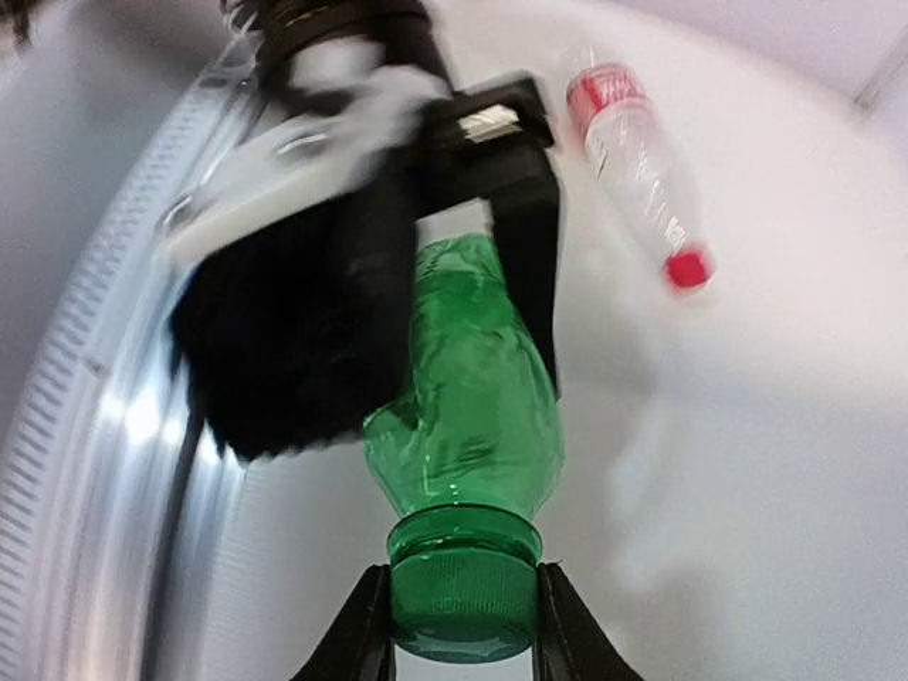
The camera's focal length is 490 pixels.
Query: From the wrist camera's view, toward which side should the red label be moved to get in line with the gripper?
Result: Left.
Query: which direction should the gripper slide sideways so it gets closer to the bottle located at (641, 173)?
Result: Right.
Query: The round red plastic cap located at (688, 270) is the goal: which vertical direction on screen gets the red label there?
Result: Down.
